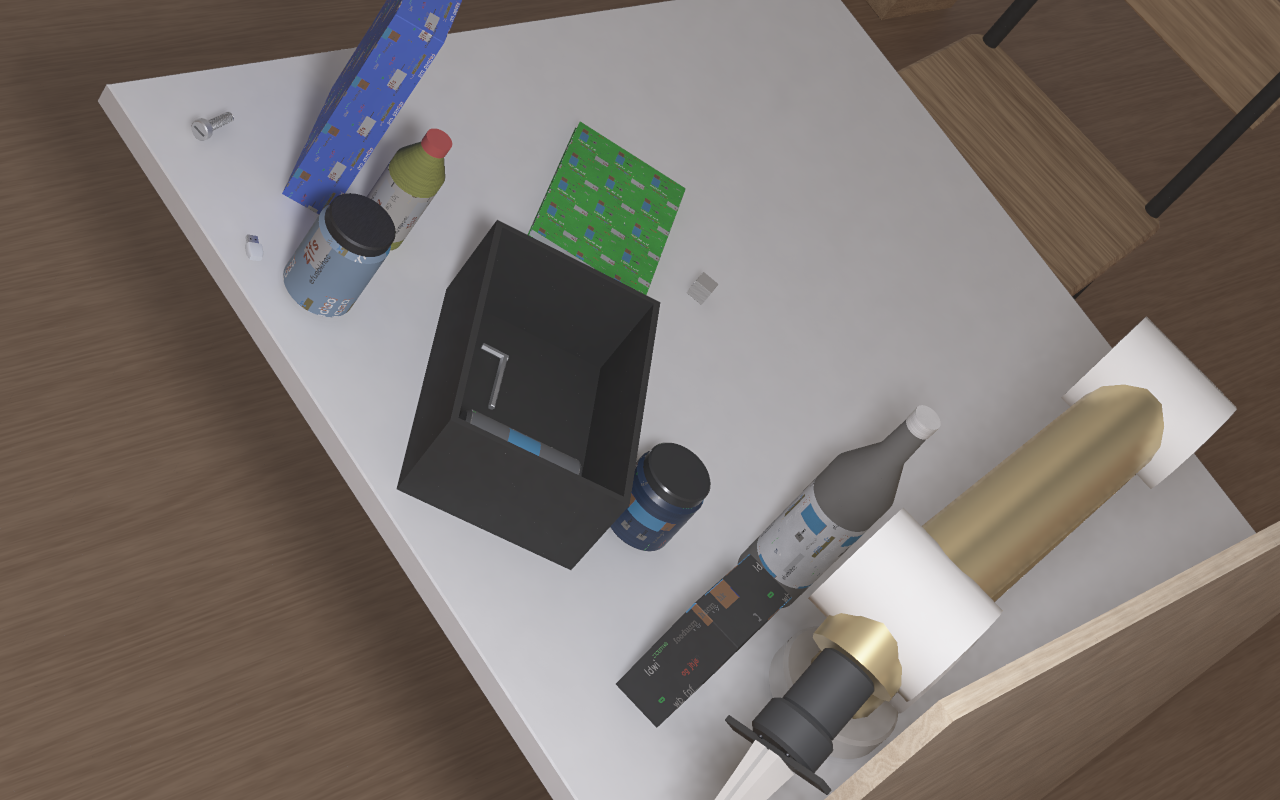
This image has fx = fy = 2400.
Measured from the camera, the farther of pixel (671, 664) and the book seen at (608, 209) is the book seen at (608, 209).
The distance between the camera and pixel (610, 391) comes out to 2.6 m.
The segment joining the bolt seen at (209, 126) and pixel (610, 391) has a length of 0.5 m.
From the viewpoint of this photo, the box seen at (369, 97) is 2.5 m away.
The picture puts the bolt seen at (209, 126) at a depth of 2.5 m.
